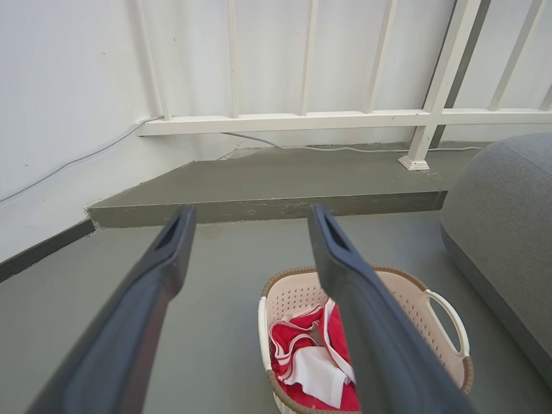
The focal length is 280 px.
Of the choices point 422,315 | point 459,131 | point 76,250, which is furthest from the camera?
point 459,131

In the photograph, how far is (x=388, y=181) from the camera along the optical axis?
91.3cm

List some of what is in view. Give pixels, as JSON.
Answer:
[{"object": "basket", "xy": [415, 311]}]

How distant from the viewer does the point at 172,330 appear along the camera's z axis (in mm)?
558

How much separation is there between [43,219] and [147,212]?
0.847 feet

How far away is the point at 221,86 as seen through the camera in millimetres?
852

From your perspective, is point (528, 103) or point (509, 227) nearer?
point (509, 227)

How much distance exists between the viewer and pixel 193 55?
2.582 ft

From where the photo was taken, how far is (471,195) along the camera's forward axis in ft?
2.01

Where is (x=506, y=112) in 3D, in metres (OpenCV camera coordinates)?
(0.715, -0.293, 0.916)

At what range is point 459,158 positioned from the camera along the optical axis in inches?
42.01

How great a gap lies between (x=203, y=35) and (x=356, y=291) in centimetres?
89.2

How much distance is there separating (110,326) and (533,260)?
0.63 metres

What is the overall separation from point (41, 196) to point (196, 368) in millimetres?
547

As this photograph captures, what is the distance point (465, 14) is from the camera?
0.72 m

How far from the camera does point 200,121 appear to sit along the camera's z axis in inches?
30.28

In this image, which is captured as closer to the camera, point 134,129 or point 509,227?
point 509,227

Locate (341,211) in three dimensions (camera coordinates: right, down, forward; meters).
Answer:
(0.194, 0.013, 0.868)
